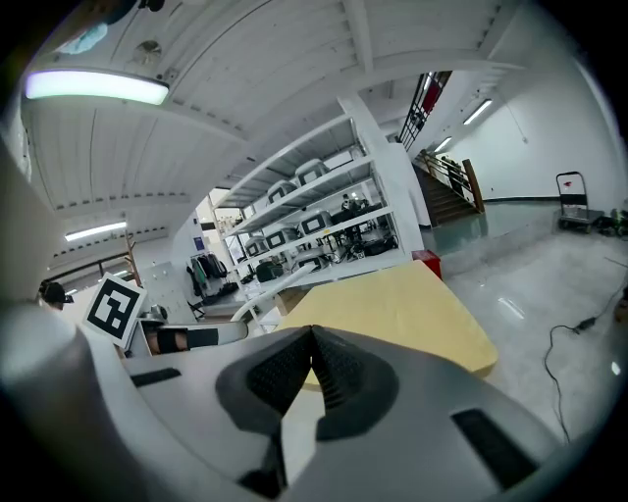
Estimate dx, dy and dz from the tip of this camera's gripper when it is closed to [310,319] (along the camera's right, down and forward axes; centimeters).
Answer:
(0.0, 18.9, 42.1)

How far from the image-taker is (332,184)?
142.7 cm

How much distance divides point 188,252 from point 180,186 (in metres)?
2.464

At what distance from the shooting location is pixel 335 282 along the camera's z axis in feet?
2.668

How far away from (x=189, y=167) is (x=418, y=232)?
11.151ft

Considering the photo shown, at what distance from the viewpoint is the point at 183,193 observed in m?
2.413

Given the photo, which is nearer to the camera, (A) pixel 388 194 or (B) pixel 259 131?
(A) pixel 388 194

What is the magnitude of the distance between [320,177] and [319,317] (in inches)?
41.82

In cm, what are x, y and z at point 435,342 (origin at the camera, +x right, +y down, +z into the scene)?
(23.7, 17.1, 21.3)

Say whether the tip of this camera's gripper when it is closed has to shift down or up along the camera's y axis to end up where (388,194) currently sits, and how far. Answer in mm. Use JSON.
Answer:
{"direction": "up", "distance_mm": 504}

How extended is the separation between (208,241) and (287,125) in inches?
185.20

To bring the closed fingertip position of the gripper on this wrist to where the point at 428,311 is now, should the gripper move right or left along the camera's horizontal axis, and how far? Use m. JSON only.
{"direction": "right", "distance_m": 0.297}

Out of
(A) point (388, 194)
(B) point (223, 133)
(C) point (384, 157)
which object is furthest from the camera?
(B) point (223, 133)

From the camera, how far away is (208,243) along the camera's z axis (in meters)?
4.654

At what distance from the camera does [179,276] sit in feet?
11.109

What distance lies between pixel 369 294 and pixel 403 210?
1.234 m

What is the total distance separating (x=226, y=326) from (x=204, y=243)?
557.6 cm

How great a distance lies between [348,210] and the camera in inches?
53.07

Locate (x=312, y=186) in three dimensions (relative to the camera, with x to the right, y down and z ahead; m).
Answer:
(0.001, -0.566, 1.185)

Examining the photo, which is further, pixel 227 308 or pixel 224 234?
pixel 227 308

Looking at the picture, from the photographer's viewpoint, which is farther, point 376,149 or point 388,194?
point 376,149

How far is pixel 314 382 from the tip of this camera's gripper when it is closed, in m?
0.252

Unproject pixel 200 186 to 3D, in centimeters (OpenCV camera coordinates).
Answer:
(-221.3, -133.8, 239.6)

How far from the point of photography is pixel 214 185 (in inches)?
92.45

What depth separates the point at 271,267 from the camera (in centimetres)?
195.8

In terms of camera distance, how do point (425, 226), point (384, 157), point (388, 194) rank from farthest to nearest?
point (425, 226) → point (384, 157) → point (388, 194)

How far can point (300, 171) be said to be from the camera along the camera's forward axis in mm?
1293
